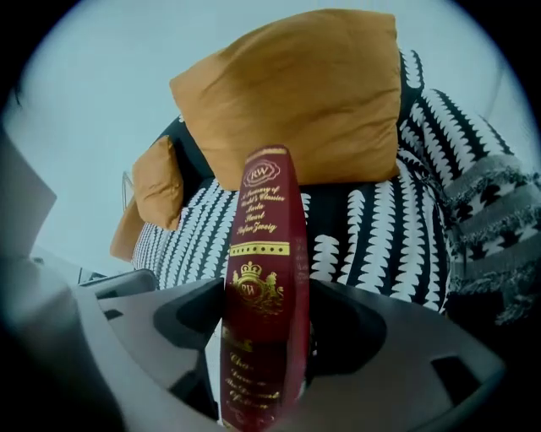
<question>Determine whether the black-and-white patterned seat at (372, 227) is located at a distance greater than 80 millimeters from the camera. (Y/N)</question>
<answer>Y</answer>
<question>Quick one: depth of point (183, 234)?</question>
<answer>Close to 402 millimeters.</answer>
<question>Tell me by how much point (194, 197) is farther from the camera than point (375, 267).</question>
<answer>It's 344 millimeters farther away.</answer>
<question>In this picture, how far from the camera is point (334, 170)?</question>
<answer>245 millimeters or so.</answer>
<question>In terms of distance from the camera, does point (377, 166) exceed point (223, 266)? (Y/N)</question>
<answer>N</answer>
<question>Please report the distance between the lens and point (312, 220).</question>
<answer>Maybe 252 millimeters.</answer>
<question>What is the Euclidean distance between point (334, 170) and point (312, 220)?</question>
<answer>Around 116 millimeters, point to point.</answer>
